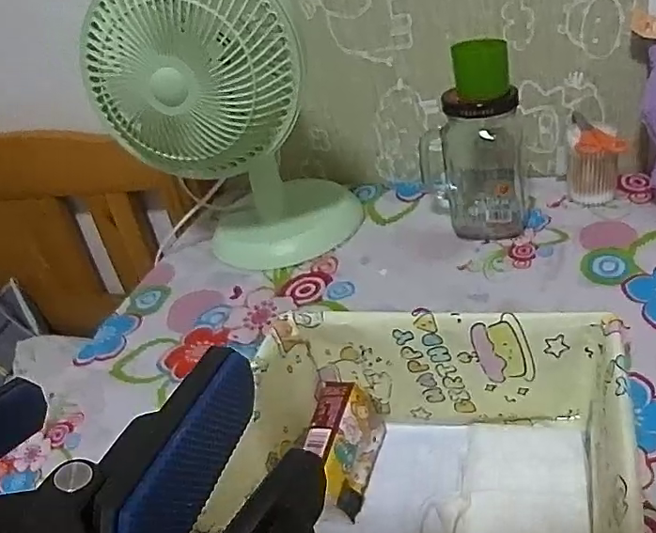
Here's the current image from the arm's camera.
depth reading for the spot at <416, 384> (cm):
33.8
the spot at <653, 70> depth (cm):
48.8
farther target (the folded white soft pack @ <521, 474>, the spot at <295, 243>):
spot at <295, 243>
